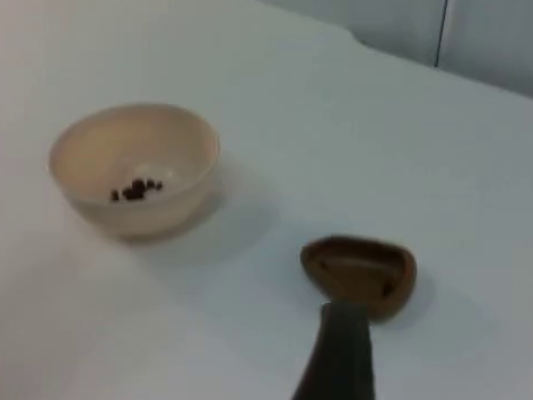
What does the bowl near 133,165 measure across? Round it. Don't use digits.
five inches

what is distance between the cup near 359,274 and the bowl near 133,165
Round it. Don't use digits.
ten inches

